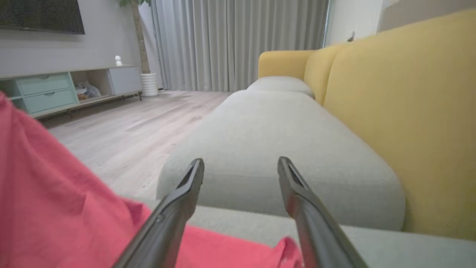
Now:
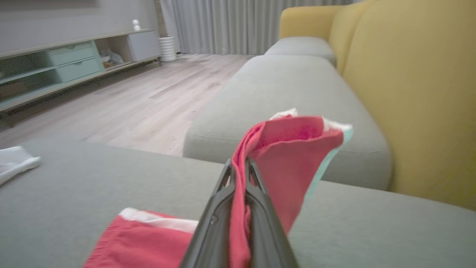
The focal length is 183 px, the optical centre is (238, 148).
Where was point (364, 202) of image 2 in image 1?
[410, 256]
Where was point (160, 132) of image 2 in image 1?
[134, 167]
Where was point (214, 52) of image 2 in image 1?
[196, 89]
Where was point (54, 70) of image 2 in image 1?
[21, 99]
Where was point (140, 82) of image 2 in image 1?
[117, 115]
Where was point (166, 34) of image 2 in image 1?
[149, 71]
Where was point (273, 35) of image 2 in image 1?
[252, 75]
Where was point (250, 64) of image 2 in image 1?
[232, 97]
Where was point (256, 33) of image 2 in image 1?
[236, 73]
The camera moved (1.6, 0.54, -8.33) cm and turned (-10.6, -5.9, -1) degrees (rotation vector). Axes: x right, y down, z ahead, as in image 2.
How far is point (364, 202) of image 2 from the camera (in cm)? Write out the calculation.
Same point in image 1: (410, 256)
Lens distortion: too large to triangulate
Estimated depth ≈ 27.0 cm
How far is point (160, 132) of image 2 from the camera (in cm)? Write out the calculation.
Same point in image 1: (134, 167)
Lens distortion: small
Without the rotation = (134, 167) rotated by (10.6, 5.9, 1) degrees = (158, 131)
Disparity in x = 158 - 160 = -2 px, too small to triangulate
Estimated depth ≈ 119.7 cm
